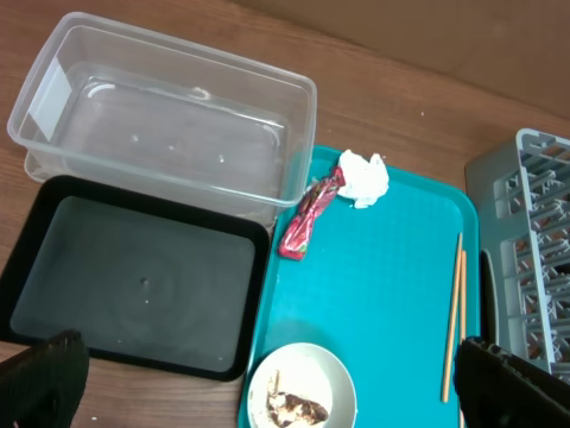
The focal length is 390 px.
I need to know: is point column 416, row 194 nearer the camera than point column 515, row 339 is? Yes or no?

No

I need to know: is point column 96, row 171 nearer the camera than point column 565, row 30 is? Yes or no?

Yes

I need to know: is point column 235, row 124 nearer the camera than point column 152, row 238 is? Yes or no?

No

Estimate the camera's range to point column 398, row 177. Use a full sentence.

In this image, the depth of point column 398, row 177 is roughly 59 centimeters.

Distance between point column 152, row 238 and point column 565, row 30 please
Use a full sentence.

distance from point column 152, row 238 to point column 565, row 30 is roughly 68 centimeters

Kindly provide the distance between point column 235, row 124 and point column 416, row 194. Use a full sentence.

The distance separating point column 235, row 124 and point column 416, row 194 is roughly 29 centimeters.

How far apart are point column 398, row 177 and point column 515, row 339 in real space, point to point? Use a full sentence.

The 3D distance between point column 398, row 177 and point column 515, row 339 comes to 26 centimeters.

